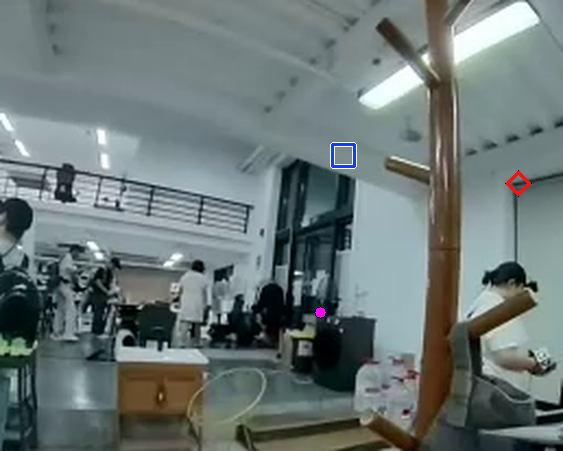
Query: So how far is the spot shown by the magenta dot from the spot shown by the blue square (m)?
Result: 3.17 m.
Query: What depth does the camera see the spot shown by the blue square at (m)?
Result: 3.84 m.
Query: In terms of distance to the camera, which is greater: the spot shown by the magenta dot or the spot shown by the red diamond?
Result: The spot shown by the magenta dot.
